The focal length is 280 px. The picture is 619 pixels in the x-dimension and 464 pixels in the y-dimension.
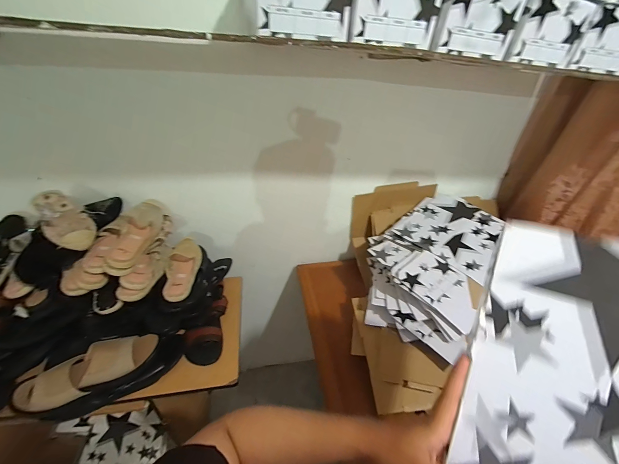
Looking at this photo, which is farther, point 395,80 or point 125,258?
point 395,80

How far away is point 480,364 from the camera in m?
0.285

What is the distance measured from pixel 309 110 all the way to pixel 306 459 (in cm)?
75.0

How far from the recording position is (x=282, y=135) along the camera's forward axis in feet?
2.641

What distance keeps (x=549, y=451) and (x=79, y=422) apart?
133.1 cm

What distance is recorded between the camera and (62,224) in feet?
2.033

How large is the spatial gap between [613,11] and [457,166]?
1.719 feet

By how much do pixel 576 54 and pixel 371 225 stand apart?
25.55 inches

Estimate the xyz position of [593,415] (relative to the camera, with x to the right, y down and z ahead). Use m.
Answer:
(0.246, 0.159, 0.240)

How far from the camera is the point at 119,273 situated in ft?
2.105

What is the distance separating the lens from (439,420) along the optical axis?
272mm

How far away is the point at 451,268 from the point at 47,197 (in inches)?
39.05

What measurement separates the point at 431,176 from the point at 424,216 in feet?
0.585

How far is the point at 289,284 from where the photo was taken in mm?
1682

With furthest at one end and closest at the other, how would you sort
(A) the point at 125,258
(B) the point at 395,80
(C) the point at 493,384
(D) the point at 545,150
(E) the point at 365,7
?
(D) the point at 545,150 > (B) the point at 395,80 > (A) the point at 125,258 > (E) the point at 365,7 > (C) the point at 493,384

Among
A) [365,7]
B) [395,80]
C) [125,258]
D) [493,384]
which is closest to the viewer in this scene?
[493,384]

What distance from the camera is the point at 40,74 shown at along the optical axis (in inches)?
30.41

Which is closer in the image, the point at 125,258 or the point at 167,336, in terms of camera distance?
the point at 125,258

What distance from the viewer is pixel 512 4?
1.491ft

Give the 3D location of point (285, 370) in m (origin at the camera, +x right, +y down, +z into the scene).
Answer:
(-0.123, 0.699, 1.395)

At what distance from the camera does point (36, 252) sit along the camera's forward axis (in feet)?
2.184

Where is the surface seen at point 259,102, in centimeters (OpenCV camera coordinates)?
(-13.2, -34.0, 72.4)

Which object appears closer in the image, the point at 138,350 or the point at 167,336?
the point at 138,350
